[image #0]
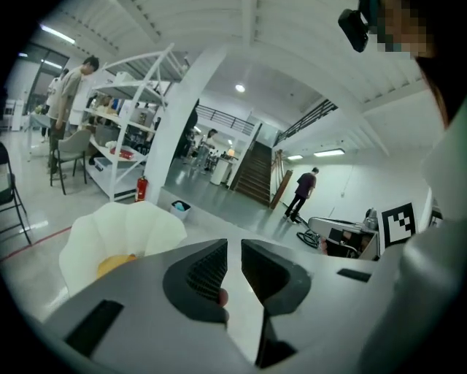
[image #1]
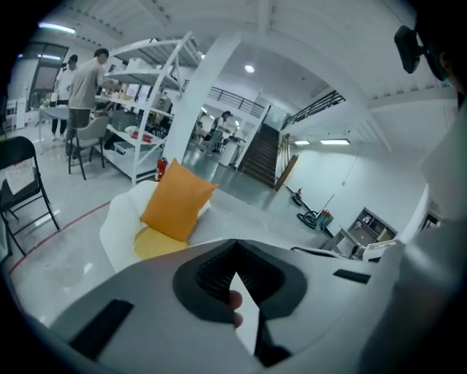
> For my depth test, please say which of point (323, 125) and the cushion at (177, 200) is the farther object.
Point (323, 125)
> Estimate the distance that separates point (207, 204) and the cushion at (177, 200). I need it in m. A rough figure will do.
0.3 m
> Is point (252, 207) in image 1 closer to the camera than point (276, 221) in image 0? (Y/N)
Y
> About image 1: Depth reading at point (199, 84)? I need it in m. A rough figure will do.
1.1 m
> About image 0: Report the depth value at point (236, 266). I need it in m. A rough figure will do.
1.1 m
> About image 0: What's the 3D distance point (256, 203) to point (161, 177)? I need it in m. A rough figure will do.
2.4 m
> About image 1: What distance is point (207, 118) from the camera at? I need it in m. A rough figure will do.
6.4 m
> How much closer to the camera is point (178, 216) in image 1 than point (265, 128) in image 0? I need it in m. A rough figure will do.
6.1 m
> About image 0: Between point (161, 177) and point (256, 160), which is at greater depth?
Point (256, 160)
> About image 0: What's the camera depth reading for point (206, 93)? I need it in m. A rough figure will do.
6.2 m
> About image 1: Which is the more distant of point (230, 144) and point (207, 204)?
Point (230, 144)
